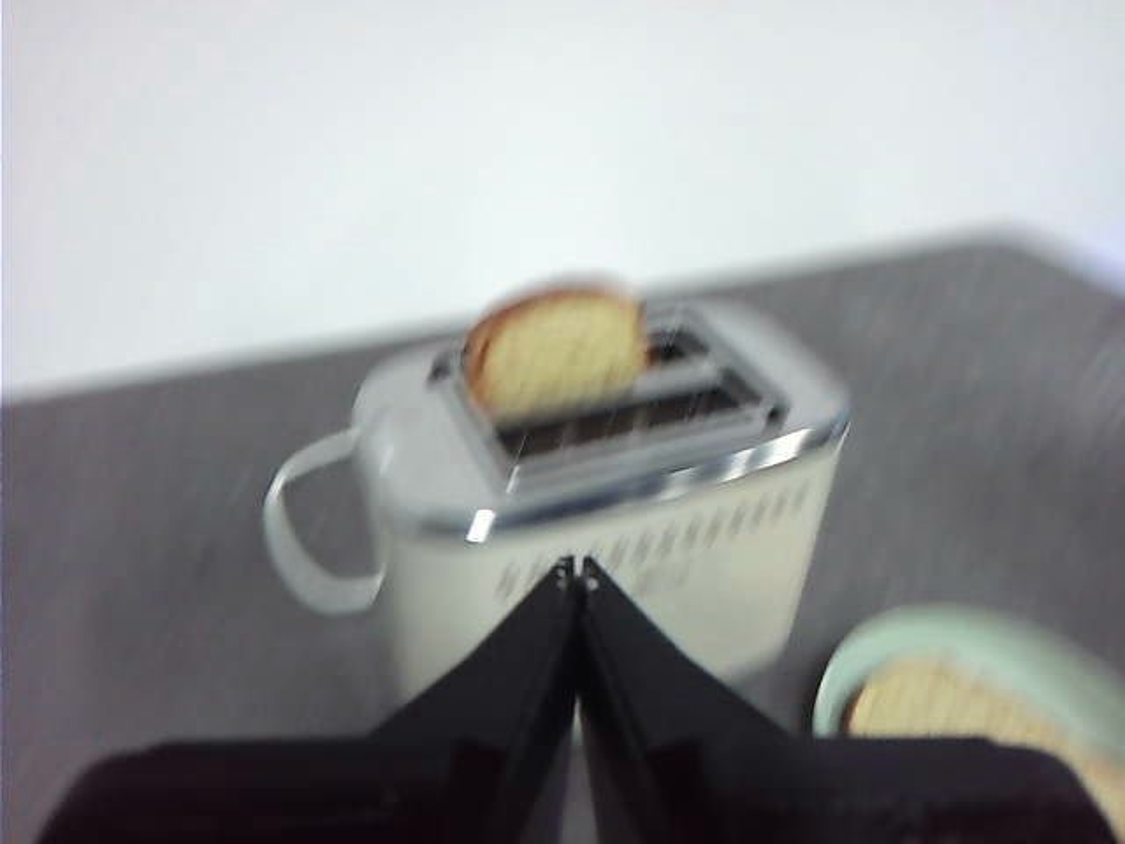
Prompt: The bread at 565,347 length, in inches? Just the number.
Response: 4.1

